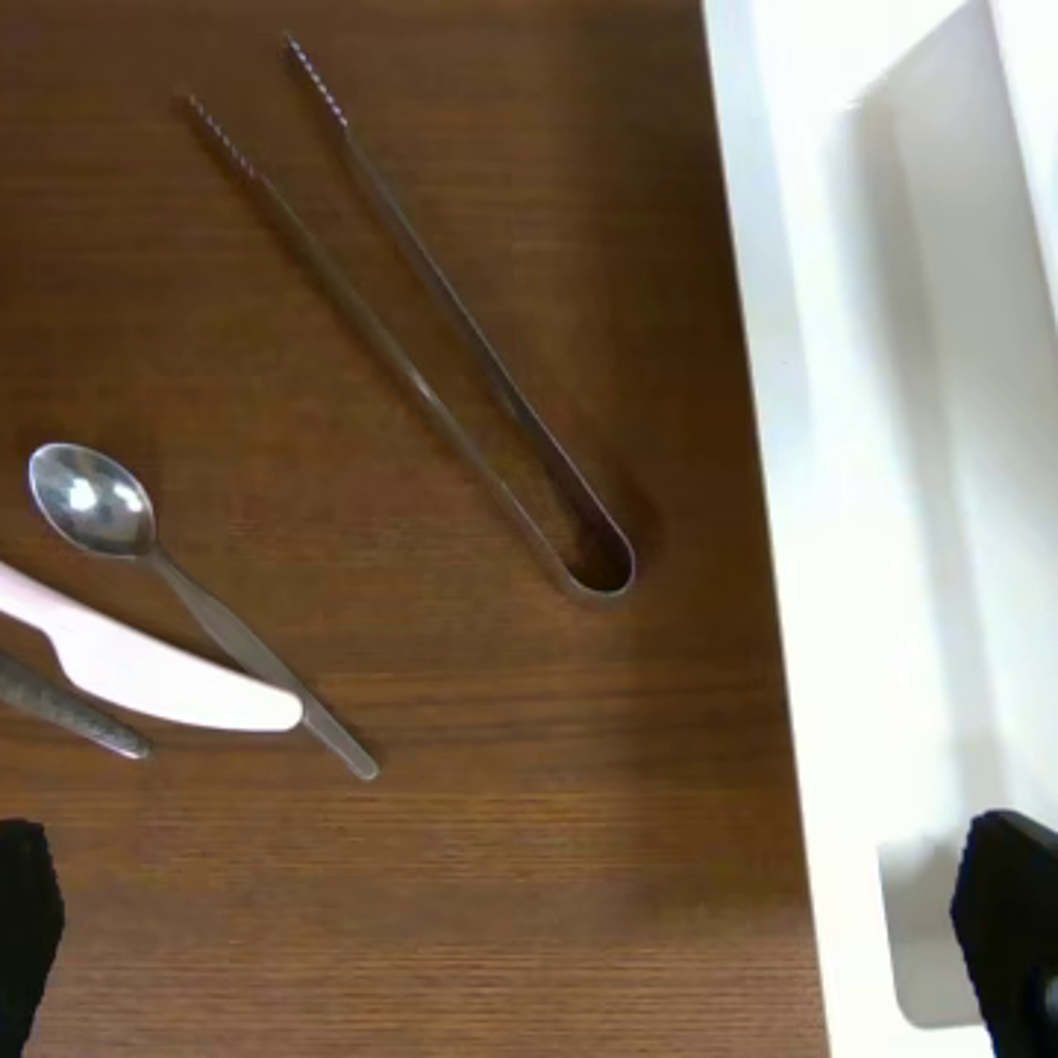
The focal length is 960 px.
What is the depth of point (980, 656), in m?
0.296
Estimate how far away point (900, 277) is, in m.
0.325
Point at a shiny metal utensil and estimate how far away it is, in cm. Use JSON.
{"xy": [601, 583], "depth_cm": 29.9}
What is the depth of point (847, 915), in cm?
23.3
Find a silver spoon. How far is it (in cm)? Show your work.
Position in the image: (89, 495)
Edges: (39, 448), (370, 778)
Apparent size = √((370 - 39)² + (778 - 448)²) = 467 px
Physical size ≈ 13.9 cm
Distance = focal length · physical size / apparent size = 960 · 13.9 / 467 = 28.6 cm
